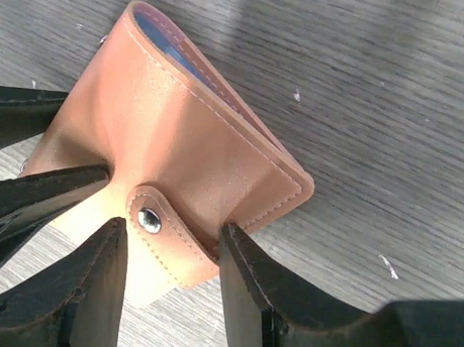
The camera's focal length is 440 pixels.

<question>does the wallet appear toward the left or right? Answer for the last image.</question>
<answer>Left</answer>
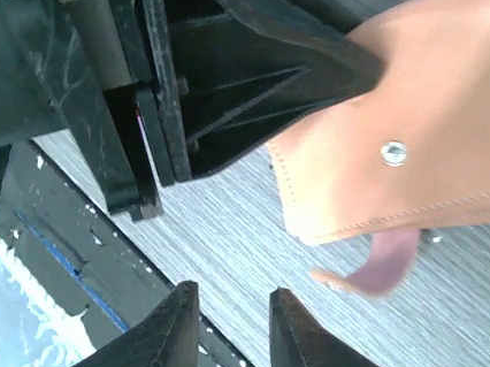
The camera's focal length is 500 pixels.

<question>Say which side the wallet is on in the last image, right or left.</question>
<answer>Right</answer>
